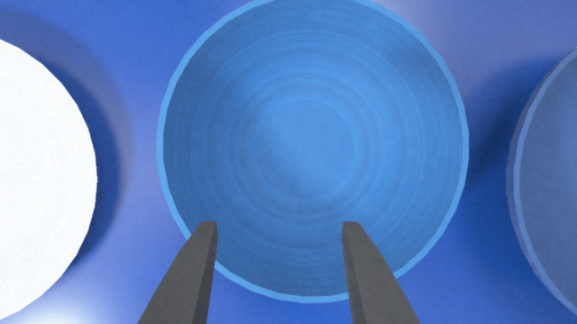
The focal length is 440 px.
**Is the bowl near (312,142) positioned less than 8 centimeters from the arm's fingertips?
A: Yes
B: No**
B

**how far till the fingertips are even with the surface at (5,60)
A: 24.2 centimeters
B: 49.4 centimeters
C: 5.8 centimeters
D: 11.9 centimeters**
D

**Operator check: the surface at (5,60) left or right of TCP?
A: left
B: right**
A

**Tool tip moves 29 centimeters along its heading. Still short of the surface at (103,40) afterwards?
A: Yes
B: No**
B

**how far forward must the claw go to be level with the surface at (410,188)
A: 8.2 centimeters
B: 5.8 centimeters
C: 4.1 centimeters**
A

